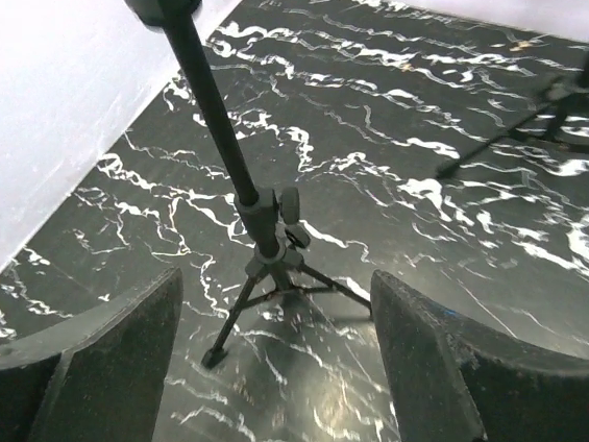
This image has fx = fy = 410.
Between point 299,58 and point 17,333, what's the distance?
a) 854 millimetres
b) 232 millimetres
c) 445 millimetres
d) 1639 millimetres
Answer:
c
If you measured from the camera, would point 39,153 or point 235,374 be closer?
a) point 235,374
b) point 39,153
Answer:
a
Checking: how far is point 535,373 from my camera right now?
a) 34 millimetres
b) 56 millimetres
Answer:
b
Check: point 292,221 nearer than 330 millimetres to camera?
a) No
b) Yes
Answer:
b
